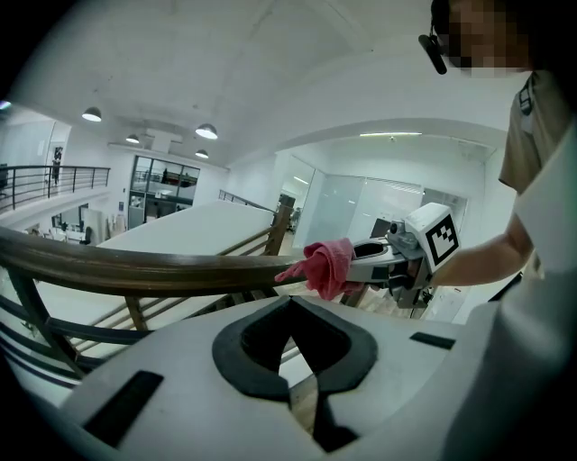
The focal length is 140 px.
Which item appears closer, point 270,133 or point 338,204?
point 270,133

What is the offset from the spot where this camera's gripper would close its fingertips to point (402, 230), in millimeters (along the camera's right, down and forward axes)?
(175, -54, 79)

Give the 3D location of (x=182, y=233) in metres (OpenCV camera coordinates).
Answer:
(-1.356, 0.041, 1.447)

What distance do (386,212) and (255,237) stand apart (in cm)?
277.1

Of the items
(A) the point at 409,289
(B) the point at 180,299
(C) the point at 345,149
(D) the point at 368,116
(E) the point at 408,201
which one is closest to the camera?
(A) the point at 409,289

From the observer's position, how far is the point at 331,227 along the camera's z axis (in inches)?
147.70

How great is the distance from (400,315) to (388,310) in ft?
0.86

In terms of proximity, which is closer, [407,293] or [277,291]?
[407,293]

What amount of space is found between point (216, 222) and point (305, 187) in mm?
3042

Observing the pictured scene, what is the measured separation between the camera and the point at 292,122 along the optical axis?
6.545ft

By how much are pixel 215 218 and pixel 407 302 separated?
1921 mm

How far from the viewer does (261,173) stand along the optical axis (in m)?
3.49

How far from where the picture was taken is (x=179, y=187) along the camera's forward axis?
19.383ft

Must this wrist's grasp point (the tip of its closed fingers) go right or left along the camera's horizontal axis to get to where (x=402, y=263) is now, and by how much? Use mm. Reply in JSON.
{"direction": "right", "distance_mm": 147}

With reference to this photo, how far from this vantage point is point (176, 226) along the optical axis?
1384 mm

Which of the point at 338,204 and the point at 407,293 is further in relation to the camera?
the point at 338,204

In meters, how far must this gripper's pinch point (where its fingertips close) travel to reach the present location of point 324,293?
0.09

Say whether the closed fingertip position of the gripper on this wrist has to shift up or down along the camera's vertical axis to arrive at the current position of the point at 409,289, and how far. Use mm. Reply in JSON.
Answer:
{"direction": "down", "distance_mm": 36}

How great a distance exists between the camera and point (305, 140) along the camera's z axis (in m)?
1.92

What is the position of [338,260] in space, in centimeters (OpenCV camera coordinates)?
(6.0, 3.9, 16.7)

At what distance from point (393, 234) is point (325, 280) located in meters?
0.14

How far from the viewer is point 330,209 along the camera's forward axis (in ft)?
12.57

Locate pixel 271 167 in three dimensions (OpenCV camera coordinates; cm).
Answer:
(-45.9, -148.6, 305.9)

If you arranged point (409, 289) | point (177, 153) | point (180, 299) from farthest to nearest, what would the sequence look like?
point (177, 153) → point (180, 299) → point (409, 289)

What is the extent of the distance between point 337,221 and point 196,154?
6059 millimetres

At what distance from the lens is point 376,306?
2087mm

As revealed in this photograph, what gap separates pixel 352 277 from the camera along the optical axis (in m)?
0.18
